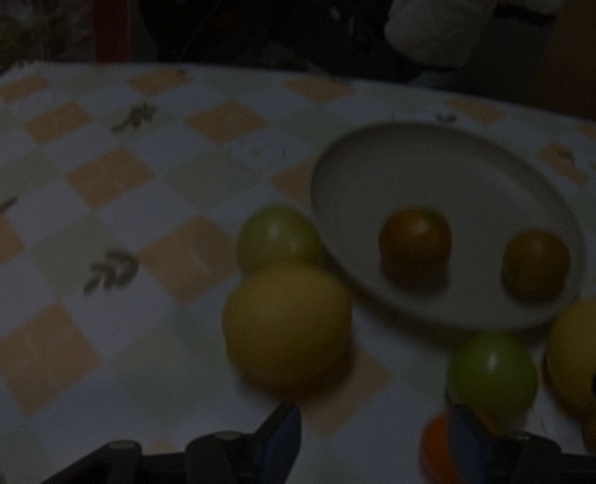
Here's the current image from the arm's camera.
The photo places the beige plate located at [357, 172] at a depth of 352 millimetres.
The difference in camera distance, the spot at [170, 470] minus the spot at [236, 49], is -1141 millimetres.
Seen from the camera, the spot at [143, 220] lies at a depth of 320 millimetres.
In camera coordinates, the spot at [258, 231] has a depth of 263 millimetres.
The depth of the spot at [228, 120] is 408 millimetres.
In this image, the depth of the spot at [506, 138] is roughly 432 millimetres.
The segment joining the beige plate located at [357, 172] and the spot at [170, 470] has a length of 284 millimetres.
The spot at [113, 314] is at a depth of 267 millimetres.
